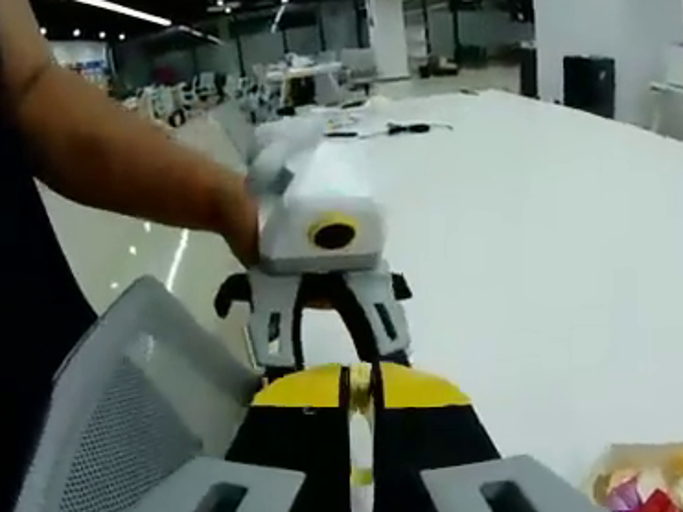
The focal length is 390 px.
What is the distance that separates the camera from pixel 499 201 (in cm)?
67.9

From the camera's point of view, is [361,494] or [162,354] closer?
[361,494]

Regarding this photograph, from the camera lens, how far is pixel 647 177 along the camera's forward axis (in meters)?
0.655

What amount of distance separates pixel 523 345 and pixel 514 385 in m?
0.058

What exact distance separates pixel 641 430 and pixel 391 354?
10.00 inches

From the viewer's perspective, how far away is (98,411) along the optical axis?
0.746 ft

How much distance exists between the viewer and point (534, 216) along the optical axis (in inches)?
24.10

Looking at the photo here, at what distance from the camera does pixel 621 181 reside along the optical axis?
664 millimetres

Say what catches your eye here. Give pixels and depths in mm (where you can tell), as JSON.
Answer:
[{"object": "tray", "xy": [615, 466], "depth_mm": 214}, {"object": "mesh chair", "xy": [124, 435]}]

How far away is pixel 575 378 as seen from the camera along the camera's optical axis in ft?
1.059

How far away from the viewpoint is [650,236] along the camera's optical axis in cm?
48.0

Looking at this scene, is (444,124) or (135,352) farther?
(444,124)

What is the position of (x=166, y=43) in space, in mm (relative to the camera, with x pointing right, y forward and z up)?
(-2861, 5045, 3233)

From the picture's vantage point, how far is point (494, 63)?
4.783m

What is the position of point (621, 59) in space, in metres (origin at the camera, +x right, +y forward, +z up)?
(1.926, 1.901, 1.274)

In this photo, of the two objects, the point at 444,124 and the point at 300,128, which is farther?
the point at 444,124

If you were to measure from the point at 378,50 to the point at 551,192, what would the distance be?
5238 millimetres

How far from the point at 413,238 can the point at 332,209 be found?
433 millimetres
